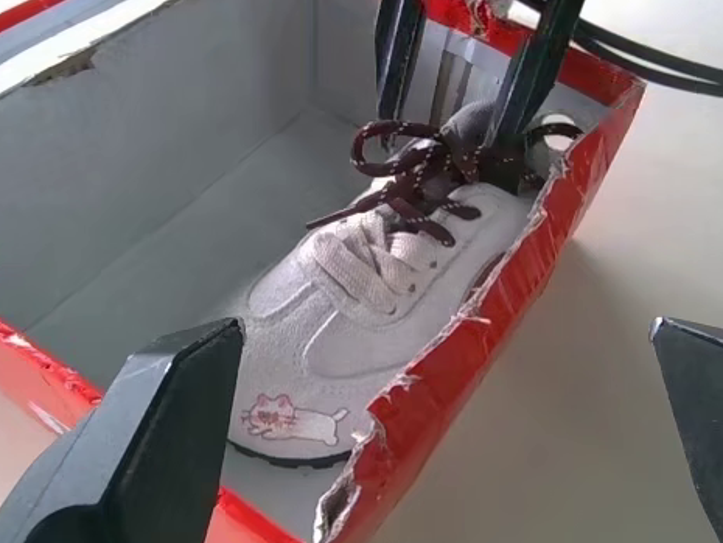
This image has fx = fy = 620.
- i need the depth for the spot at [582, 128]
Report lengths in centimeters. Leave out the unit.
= 22.9
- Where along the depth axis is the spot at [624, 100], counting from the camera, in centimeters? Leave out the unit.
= 20.1
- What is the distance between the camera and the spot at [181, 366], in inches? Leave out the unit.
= 3.1
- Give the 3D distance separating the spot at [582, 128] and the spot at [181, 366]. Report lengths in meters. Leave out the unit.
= 0.196
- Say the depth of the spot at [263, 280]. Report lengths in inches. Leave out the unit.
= 8.9
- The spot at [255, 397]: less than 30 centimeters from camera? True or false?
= true
